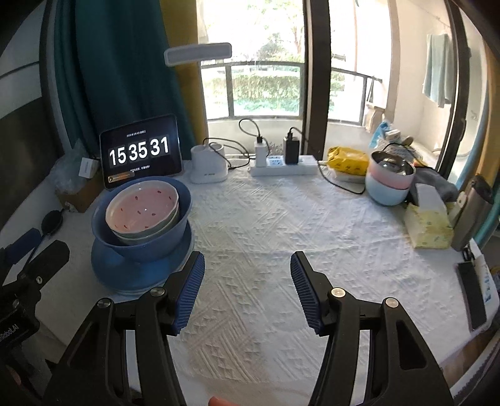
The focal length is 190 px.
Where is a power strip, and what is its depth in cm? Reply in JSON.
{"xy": [277, 166], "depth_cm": 49.1}
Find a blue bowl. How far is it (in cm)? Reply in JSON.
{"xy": [157, 248], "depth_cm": 22.5}
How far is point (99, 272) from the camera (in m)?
0.23
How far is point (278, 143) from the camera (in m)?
1.83
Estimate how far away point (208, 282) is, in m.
0.27
